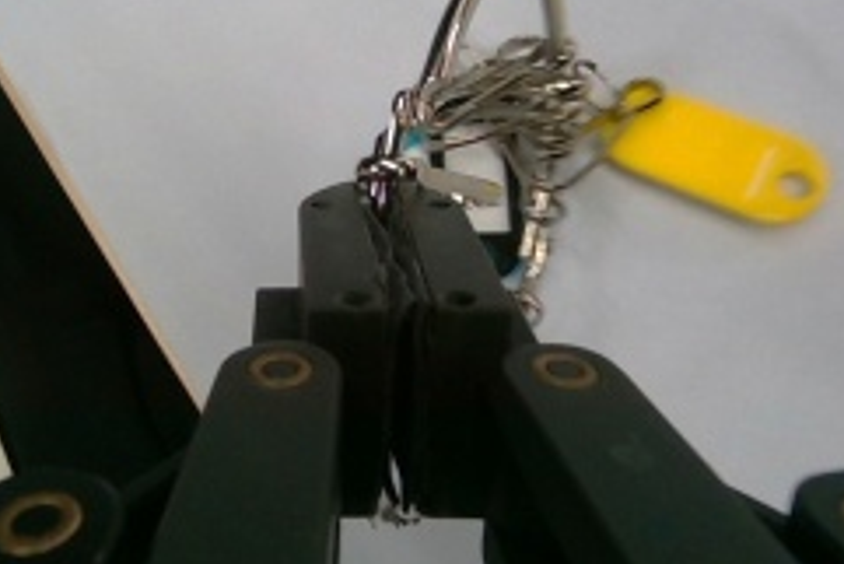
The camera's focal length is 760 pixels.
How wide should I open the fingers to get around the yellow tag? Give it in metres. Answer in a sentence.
From the image, the width of the yellow tag is estimated at 0.020 meters.

